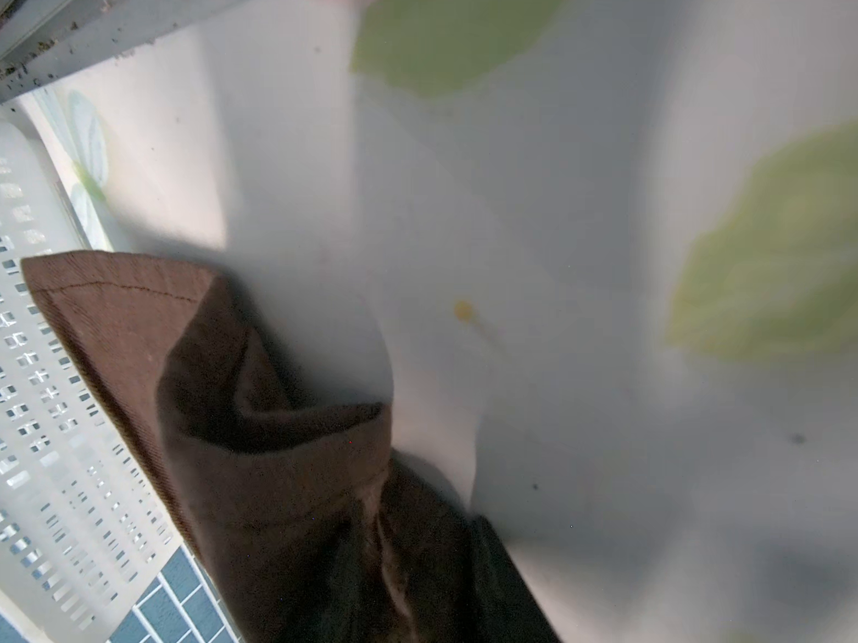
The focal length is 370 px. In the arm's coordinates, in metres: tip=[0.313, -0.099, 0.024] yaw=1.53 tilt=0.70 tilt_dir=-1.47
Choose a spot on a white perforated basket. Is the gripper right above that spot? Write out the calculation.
White perforated basket: pixel (0, 447)
Spot straight below the gripper: (402, 534)
Offset right in the picture ≈ -0.204 m
Offset up in the picture ≈ -0.055 m (measured in the arm's xy plane; from this camera angle, the point appears above the landing spot)
Picture right, in the arm's axes = (cos(yaw), sin(yaw)) = (cos(1.53), sin(1.53)) = (0.041, 0.999)
Picture up, in the arm's axes = (-sin(yaw), cos(yaw)) = (-0.999, 0.041)
Move = offset right × picture right + offset up × picture up = -0.204 × (0.041, 0.999) + (-0.055) × (-0.999, 0.041) = (0.047, -0.206) m
New position = tip + move = (0.313, -0.099) + (0.047, -0.206) = (0.360, -0.305) m
Length of the move = √(0.047² + (-0.206)²) = 0.211 m
Lined up (within 0.02 m)? 0.211 ≥ 0.02, so no
